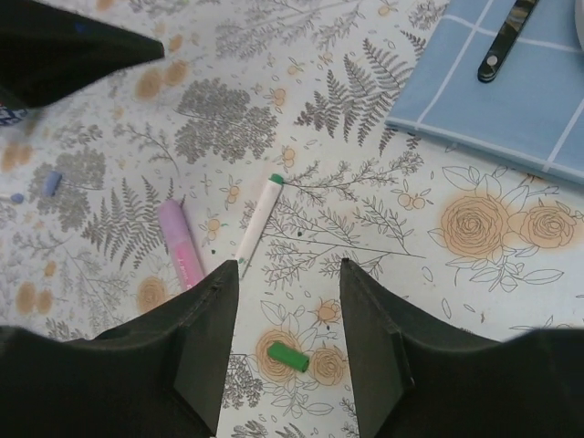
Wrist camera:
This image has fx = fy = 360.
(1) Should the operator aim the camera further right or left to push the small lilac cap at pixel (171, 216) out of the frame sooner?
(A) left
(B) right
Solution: B
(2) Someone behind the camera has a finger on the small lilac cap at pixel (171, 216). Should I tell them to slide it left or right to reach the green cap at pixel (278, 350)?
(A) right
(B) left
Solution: A
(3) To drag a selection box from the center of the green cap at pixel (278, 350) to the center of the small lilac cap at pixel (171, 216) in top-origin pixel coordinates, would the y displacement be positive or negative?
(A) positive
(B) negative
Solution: B
